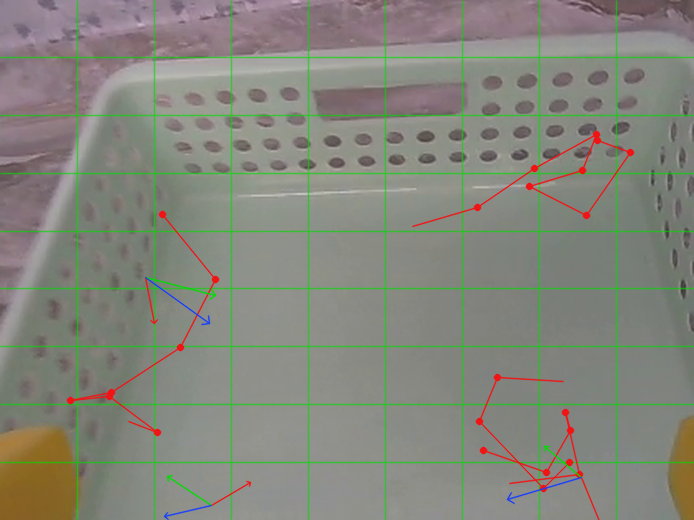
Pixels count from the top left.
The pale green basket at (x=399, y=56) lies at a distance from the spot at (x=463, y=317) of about 12 cm.
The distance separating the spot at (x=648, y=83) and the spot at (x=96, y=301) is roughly 25 cm.
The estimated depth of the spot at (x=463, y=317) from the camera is 28 cm.
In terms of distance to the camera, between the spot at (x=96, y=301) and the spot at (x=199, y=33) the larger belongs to the spot at (x=199, y=33).
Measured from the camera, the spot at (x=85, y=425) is 26 cm away.
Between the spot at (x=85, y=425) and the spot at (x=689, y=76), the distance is 28 cm.
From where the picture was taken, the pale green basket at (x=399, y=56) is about 27 cm away.
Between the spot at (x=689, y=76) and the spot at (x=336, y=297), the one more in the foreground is the spot at (x=689, y=76).
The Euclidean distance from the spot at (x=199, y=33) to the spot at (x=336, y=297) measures 24 cm.
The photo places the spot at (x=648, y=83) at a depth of 27 cm.
